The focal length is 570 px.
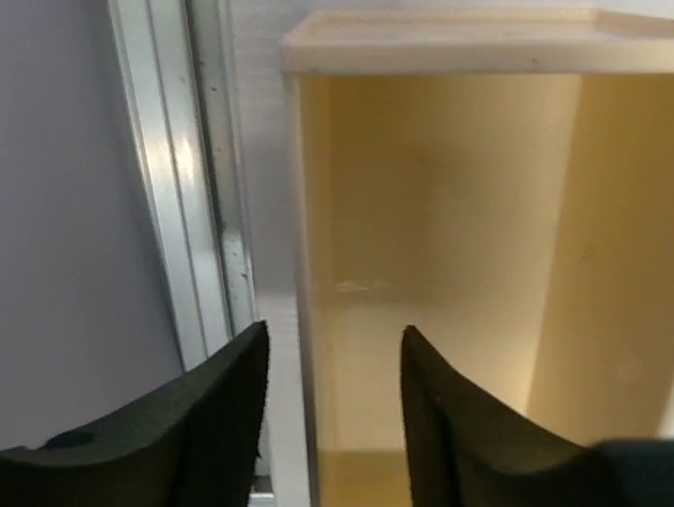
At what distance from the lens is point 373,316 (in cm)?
18.6

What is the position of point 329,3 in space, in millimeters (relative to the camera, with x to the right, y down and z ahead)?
(-2, -62, 143)

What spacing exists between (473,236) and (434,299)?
0.081 feet

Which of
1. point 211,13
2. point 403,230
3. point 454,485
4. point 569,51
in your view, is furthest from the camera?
point 403,230

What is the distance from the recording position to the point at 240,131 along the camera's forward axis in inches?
6.26

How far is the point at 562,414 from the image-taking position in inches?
6.80

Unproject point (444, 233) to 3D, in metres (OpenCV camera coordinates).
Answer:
(0.033, -0.006, 0.172)

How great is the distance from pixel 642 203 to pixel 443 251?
0.200ft

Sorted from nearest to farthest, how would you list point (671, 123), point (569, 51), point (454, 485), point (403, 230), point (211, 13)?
1. point (454, 485)
2. point (569, 51)
3. point (671, 123)
4. point (211, 13)
5. point (403, 230)

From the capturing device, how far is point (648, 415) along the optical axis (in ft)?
0.421

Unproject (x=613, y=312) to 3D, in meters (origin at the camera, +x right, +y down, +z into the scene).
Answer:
(0.070, 0.015, 0.141)

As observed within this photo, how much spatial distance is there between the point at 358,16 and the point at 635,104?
0.068 meters

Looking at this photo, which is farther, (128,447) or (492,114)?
(492,114)

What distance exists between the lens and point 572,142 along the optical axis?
15.8cm

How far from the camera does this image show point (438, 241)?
173mm

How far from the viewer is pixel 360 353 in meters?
0.192

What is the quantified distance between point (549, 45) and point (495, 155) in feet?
0.250

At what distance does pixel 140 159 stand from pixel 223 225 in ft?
0.100

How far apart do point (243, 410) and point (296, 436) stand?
103 millimetres

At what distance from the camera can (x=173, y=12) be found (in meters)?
0.149

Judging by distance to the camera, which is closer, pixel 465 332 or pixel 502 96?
pixel 502 96

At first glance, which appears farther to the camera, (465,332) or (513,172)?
(465,332)

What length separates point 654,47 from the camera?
87 mm
